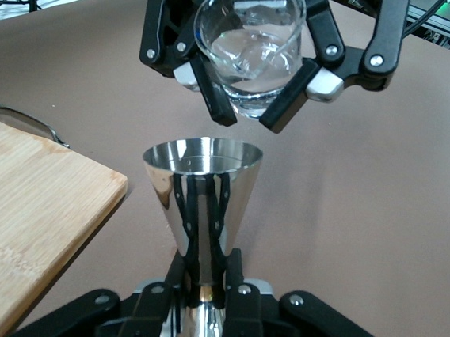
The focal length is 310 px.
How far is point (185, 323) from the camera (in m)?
0.13
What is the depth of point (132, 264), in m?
0.22
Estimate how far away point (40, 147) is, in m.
0.25
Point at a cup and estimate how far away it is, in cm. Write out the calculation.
Pixel: (250, 20)
Edge pixels: (204, 0), (295, 72)
Span in the image = √((295 − 204)² + (72 − 0)²) = 116 px
Physical span ≈ 6.0 cm
Depth = focal length × physical span / span in the image = 310 × 6.0 / 116 = 16.0 cm
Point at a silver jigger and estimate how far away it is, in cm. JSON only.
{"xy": [203, 178], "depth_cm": 10.1}
